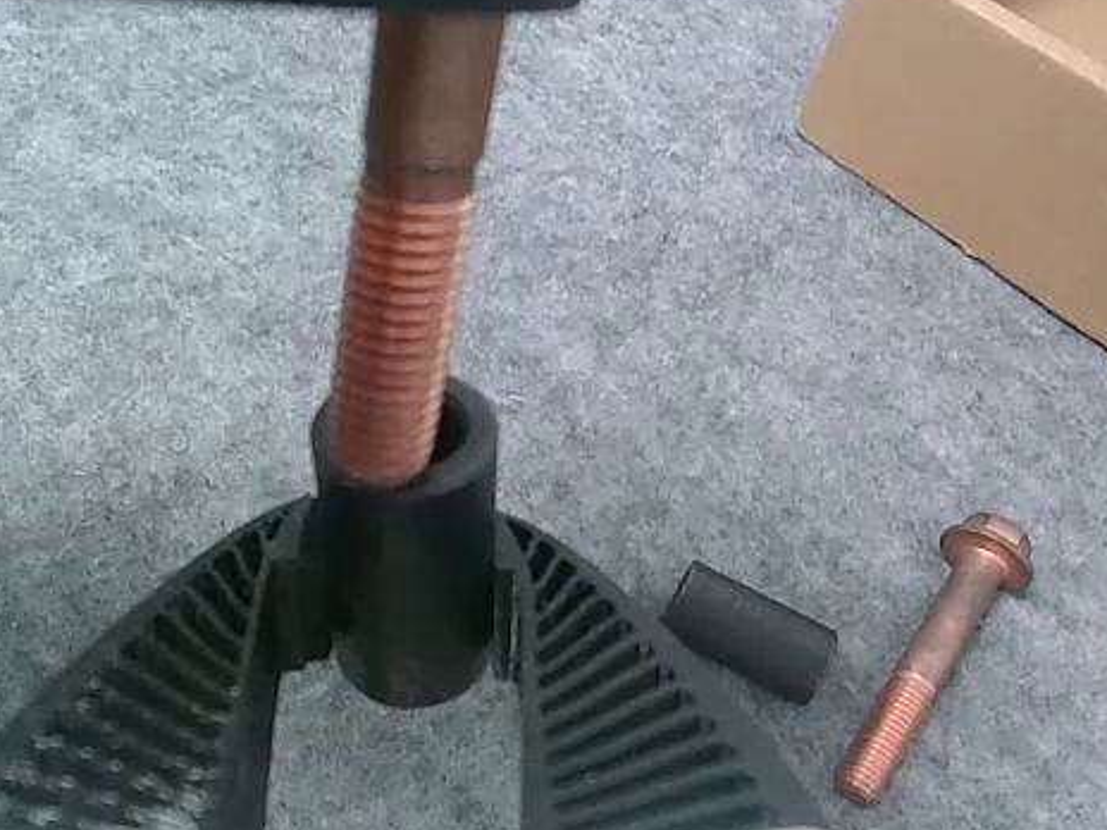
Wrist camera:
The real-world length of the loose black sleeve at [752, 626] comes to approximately 1.3 inches.
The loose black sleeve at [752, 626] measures 0.7 inches across.
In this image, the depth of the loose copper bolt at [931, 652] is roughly 9.3 inches.
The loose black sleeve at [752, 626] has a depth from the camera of 9.0 inches.
